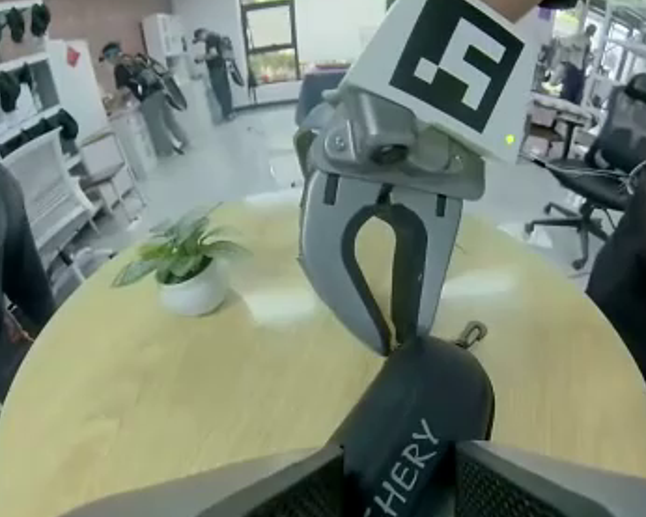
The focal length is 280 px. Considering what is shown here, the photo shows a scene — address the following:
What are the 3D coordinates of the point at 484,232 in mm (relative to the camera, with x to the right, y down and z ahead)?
(181, -35, 289)

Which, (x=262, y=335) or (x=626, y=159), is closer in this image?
(x=262, y=335)

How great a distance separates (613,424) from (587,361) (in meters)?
0.06

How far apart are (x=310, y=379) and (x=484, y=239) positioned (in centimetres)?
23.4

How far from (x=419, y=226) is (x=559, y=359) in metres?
0.15

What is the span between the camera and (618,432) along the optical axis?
0.10 m

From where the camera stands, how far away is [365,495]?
0.09 meters

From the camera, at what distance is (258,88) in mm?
5117

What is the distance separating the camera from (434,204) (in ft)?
0.53

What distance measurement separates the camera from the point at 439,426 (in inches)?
3.97

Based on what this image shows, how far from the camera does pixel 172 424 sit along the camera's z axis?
178 millimetres

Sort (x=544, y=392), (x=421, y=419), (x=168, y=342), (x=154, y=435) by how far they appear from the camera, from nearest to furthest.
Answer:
(x=421, y=419), (x=544, y=392), (x=154, y=435), (x=168, y=342)

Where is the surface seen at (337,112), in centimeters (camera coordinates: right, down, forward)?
(0.4, -7.4, 14.0)

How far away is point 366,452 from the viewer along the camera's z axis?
0.10 metres

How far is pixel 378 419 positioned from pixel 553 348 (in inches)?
6.60

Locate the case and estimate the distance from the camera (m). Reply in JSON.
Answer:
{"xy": [413, 447], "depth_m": 0.100}

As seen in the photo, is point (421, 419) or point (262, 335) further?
point (262, 335)

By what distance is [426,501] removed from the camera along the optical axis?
0.08 m
